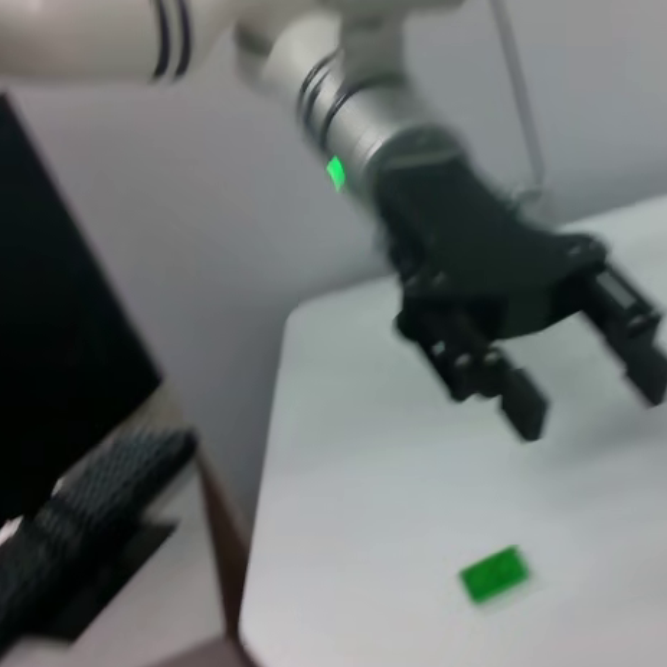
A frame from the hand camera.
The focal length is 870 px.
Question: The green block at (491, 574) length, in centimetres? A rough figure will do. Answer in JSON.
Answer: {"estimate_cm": 3}

